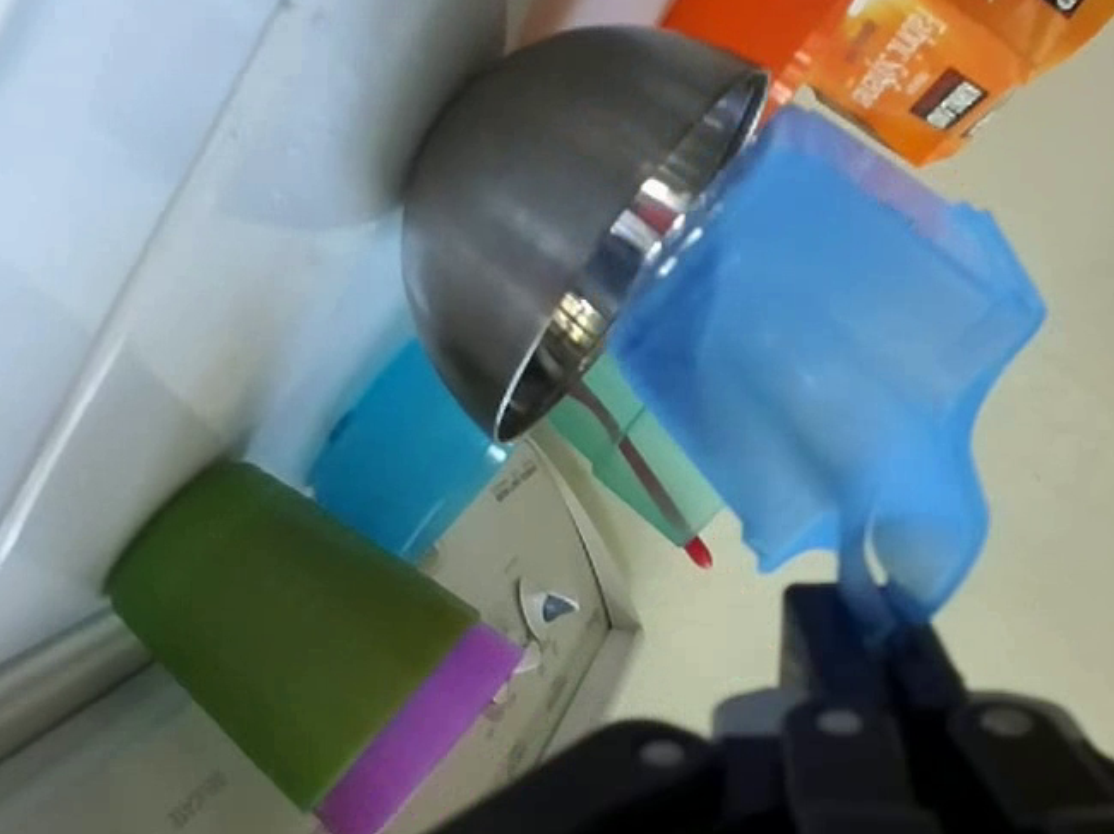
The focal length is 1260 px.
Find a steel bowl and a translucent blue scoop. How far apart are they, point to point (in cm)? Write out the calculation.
Steel bowl: pixel (583, 142), depth ≈ 29.0 cm
Translucent blue scoop: pixel (828, 322), depth ≈ 16.6 cm
Offset in the image plane ≈ 7.1 cm
Depth offset = 29.0 − 16.6 = 12.4 cm
Total distance = √(offset in the image plane² + depth offset²) = √(7.1² + 12.4²) = 14.3 cm
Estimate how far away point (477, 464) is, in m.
0.45
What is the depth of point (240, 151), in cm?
24.6
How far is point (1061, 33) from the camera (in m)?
0.52
